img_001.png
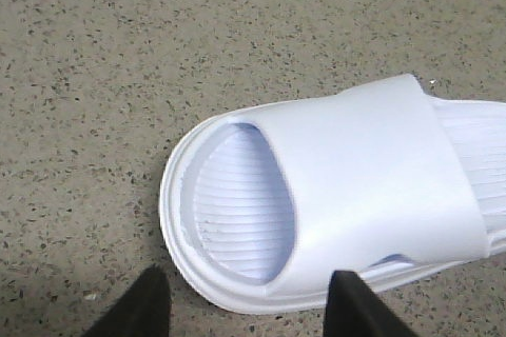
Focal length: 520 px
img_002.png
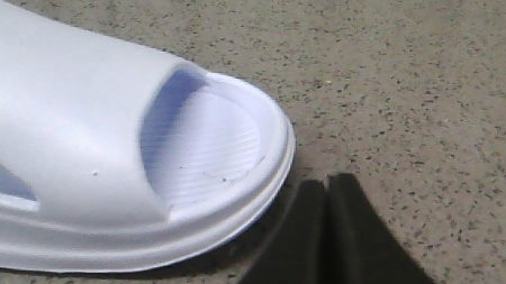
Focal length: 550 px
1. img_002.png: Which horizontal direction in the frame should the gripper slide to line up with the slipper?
Left
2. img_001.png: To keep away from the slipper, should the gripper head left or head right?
Left
